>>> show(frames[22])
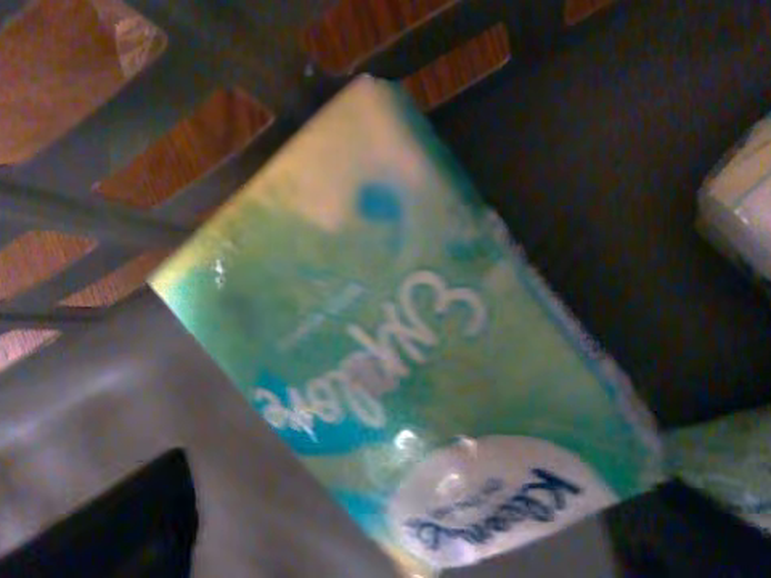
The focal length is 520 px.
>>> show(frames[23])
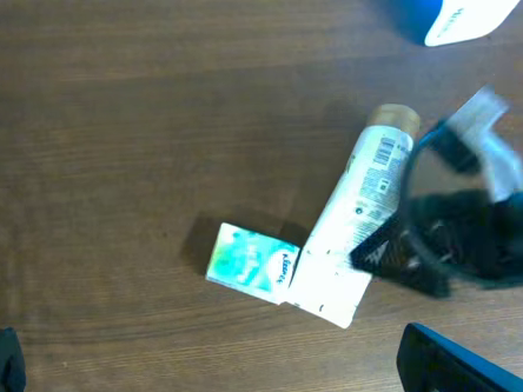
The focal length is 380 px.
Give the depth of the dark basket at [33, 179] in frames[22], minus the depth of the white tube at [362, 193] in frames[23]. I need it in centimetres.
-27.9

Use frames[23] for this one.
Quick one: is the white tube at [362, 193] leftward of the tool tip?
no

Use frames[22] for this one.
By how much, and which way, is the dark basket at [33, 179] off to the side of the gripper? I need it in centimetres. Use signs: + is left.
4.8

